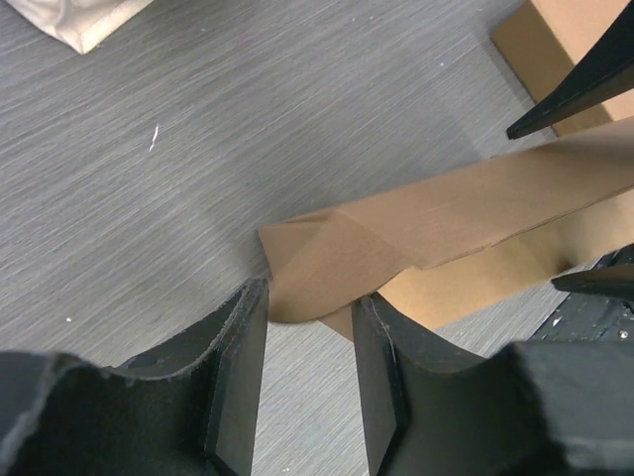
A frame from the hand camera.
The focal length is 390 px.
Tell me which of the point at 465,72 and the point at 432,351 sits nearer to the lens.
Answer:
The point at 432,351
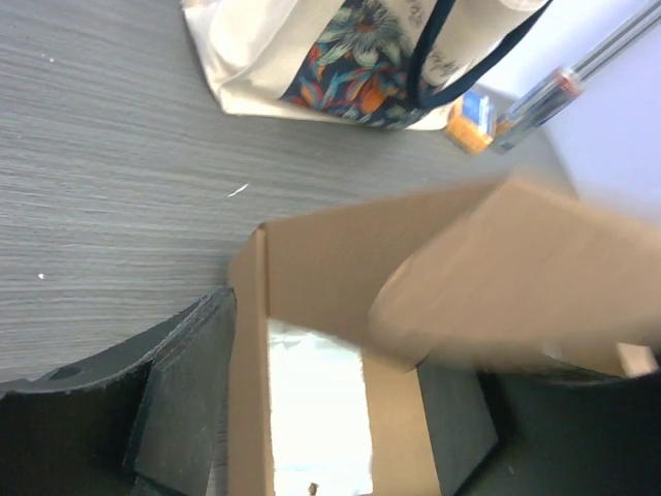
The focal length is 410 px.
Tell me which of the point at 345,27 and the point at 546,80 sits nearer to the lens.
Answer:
The point at 345,27
